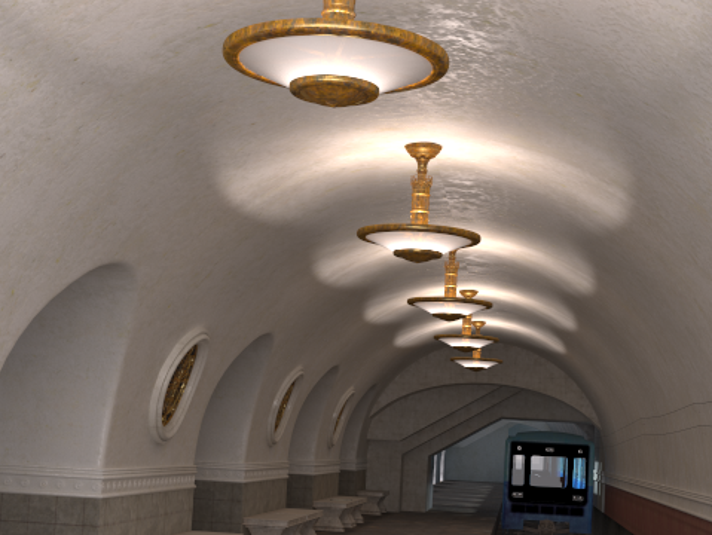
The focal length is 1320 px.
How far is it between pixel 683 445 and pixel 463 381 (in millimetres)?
14297

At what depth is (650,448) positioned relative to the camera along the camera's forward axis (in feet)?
63.2

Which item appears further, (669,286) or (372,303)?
(372,303)

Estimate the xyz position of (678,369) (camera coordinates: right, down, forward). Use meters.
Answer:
(3.42, 1.08, 13.91)

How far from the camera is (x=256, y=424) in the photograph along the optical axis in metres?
17.7

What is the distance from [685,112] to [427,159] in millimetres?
3682

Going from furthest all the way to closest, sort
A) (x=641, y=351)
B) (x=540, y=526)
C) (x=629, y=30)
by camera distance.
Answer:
1. (x=540, y=526)
2. (x=641, y=351)
3. (x=629, y=30)

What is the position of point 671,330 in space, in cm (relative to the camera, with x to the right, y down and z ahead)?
(313, 63, 1304)

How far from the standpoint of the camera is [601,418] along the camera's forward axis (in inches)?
1104

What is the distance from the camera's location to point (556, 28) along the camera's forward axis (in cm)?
722

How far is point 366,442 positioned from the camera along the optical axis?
30696 millimetres

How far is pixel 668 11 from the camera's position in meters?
6.15

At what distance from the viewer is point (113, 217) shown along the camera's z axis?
9.34m

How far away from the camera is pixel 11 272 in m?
8.45

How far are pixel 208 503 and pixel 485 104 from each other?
375 inches

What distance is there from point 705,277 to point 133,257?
173 inches

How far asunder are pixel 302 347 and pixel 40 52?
38.7ft

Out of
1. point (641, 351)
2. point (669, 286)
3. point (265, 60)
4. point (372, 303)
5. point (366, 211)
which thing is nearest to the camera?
point (265, 60)

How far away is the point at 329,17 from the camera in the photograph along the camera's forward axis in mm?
5905

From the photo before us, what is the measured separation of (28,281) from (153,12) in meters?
2.54

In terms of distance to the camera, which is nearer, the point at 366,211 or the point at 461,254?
the point at 366,211

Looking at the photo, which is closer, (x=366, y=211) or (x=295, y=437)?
(x=366, y=211)

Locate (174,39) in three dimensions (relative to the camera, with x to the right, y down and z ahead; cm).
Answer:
(-101, -126, 742)
